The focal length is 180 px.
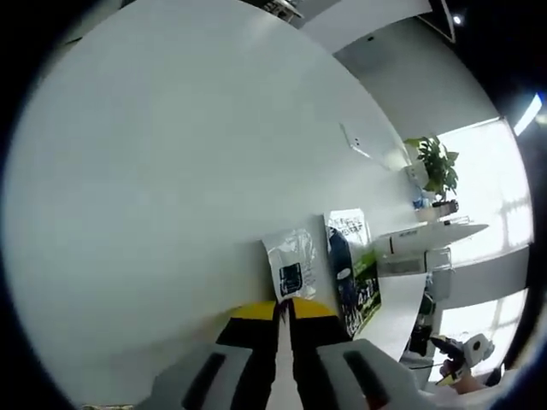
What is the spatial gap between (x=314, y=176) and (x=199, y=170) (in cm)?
12.1

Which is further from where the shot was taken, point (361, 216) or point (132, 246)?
point (361, 216)

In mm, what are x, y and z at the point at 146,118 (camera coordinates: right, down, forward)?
(-95, -69, 87)

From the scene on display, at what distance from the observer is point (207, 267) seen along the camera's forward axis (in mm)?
101

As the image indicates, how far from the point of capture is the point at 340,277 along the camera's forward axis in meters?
0.17

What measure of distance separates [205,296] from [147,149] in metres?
0.10

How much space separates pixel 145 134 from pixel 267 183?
0.10m

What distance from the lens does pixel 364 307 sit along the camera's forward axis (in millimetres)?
189

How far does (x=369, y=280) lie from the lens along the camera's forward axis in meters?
0.21

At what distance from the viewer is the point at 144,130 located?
0.280 feet

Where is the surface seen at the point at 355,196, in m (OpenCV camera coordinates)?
(0.109, -0.029, 0.249)

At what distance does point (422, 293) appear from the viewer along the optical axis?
0.64 meters

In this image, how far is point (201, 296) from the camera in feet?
0.31

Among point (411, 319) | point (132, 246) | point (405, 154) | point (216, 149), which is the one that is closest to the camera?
point (132, 246)

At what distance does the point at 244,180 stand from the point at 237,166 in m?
0.01

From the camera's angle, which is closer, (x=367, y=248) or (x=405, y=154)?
(x=367, y=248)

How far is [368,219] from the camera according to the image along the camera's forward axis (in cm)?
26.4

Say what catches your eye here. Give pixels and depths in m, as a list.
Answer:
- flat packet (292, 263): 0.136 m
- table (154, 213): 0.086 m
